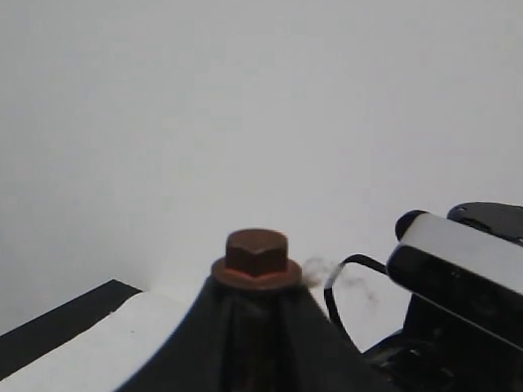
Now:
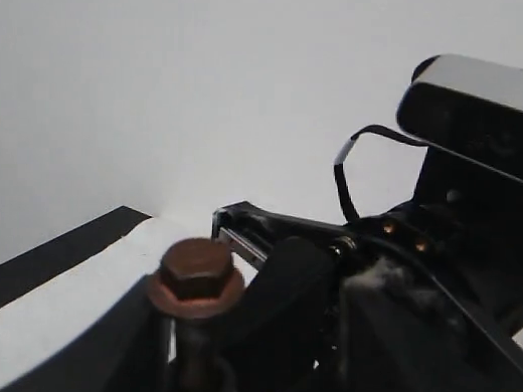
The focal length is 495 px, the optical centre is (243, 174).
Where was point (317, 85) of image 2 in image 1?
[303, 162]
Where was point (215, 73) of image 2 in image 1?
[206, 150]
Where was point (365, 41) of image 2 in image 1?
[347, 122]
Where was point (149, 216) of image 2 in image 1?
[139, 290]
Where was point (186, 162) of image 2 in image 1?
[177, 235]
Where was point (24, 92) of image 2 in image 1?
[19, 168]
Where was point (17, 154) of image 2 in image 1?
[8, 228]
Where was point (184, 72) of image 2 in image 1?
[176, 149]
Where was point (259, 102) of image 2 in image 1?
[248, 177]
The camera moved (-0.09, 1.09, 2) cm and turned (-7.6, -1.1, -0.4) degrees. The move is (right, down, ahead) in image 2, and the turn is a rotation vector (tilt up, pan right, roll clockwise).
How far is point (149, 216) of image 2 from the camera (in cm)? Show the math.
Same point in image 1: (139, 290)
Lens distortion: small
Without the rotation = (139, 290) rotated by (7.6, 1.1, 0.4) degrees = (150, 221)
Parallax in y = 221 - 216 = 5 px, too small to triangulate
Estimated depth ≈ 83.6 cm
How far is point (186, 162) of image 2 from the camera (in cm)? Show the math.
Same point in image 1: (177, 235)
Lens distortion: small
Without the rotation = (177, 235) rotated by (7.6, 1.1, 0.4) degrees = (187, 169)
Parallax in y = 169 - 162 = 7 px, too small to triangulate
Estimated depth ≈ 75.6 cm
